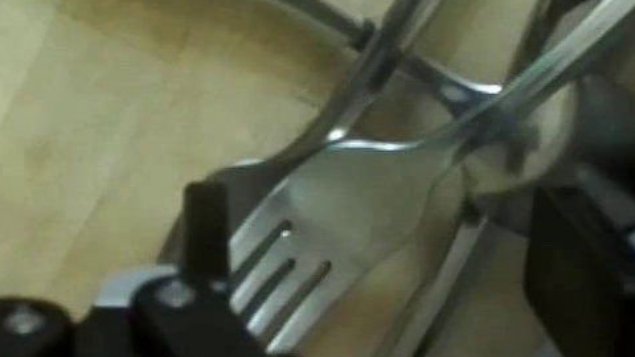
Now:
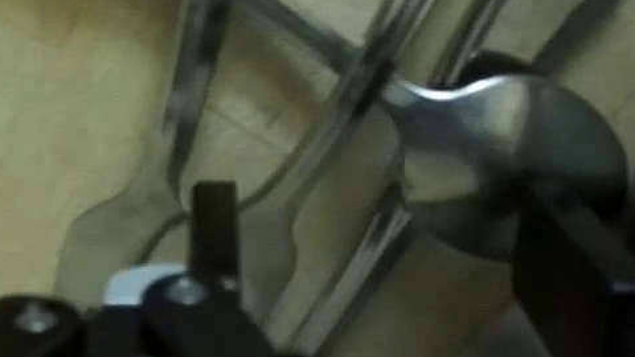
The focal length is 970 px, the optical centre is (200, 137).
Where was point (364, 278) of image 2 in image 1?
[465, 252]
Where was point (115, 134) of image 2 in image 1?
[228, 136]
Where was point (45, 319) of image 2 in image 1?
on the gripper
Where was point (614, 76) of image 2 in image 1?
out of view
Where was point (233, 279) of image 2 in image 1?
on the gripper
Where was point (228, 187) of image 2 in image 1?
on the gripper
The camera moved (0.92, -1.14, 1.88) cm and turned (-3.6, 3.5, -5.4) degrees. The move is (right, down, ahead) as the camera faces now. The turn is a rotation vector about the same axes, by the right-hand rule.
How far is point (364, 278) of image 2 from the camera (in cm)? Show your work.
Same point in image 1: (465, 252)
Lens distortion: small
Without the rotation = (465, 252) rotated by (3.6, -3.5, 5.4) degrees = (392, 211)
Parallax in y = 211 - 278 = -67 px
Pixels from centre = 211 - 137 = 74 px
Depth = (focal length * move down - pixels from centre * move ahead) / parallax = (970 * (-1.14) - 74 * 1.88) / (-67) = (-1105.8 - 139.12) / (-67) = -1244.92 / (-67) = 18.6 cm
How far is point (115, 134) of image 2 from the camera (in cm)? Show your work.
Same point in image 1: (228, 136)
Lens distortion: small
Without the rotation = (228, 136) rotated by (3.6, -3.5, 5.4) degrees = (172, 75)
Parallax in y = 75 - 134 = -59 px
Pixels from centre = 75 - 137 = -62 px
Depth = (focal length * move down - pixels from centre * move ahead) / parallax = (970 * (-1.14) - (-62) * 1.88) / (-59) = (-1105.8 - (-116.56)) / (-59) = -989.24 / (-59) = 16.8 cm
